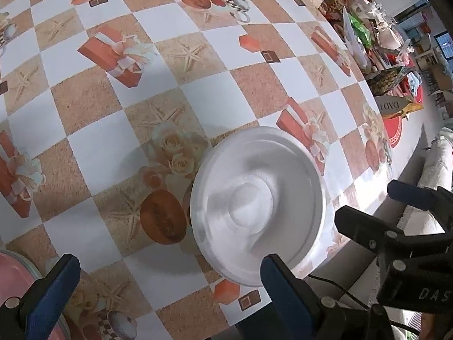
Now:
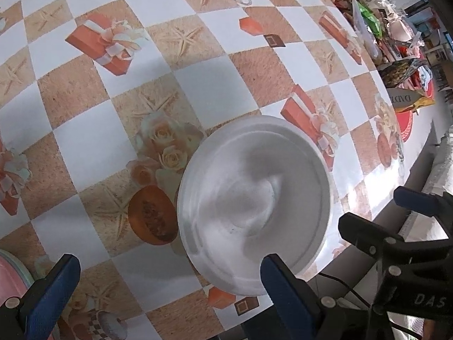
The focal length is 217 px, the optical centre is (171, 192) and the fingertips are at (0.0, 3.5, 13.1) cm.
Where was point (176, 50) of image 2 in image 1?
[182, 65]
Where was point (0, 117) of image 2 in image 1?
[11, 121]
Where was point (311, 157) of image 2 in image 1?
[305, 163]
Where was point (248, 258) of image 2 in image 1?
[251, 255]
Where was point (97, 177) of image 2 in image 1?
[111, 182]
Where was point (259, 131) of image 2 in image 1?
[259, 140]
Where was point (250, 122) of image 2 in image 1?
[250, 132]
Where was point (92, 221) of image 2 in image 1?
[106, 223]
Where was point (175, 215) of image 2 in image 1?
[184, 216]
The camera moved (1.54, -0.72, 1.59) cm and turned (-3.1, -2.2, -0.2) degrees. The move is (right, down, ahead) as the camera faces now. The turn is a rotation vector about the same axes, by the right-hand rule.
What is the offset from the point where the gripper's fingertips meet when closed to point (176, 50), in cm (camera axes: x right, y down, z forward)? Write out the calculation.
Match in image 1: (182, 65)
Lens distortion: too large to triangulate
Estimated depth ≈ 17.7 cm
Right of the camera ≈ 0.5 cm
Down from the camera ≈ -13.8 cm
Offset = (right, down, depth) - fingertips = (0.5, -13.8, 17.7) - (0.0, 3.5, 13.1) = (0.5, -17.3, 4.6) cm
Between the fingers? no
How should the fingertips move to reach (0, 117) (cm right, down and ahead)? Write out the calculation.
Match in image 1: (11, 121)
Lens distortion: too large to triangulate
Estimated depth ≈ 16.4 cm
Right of the camera ≈ -18.0 cm
Down from the camera ≈ -7.9 cm
Offset = (right, down, depth) - fingertips = (-18.0, -7.9, 16.4) - (0.0, 3.5, 13.1) = (-18.0, -11.4, 3.3) cm
Between the fingers? no
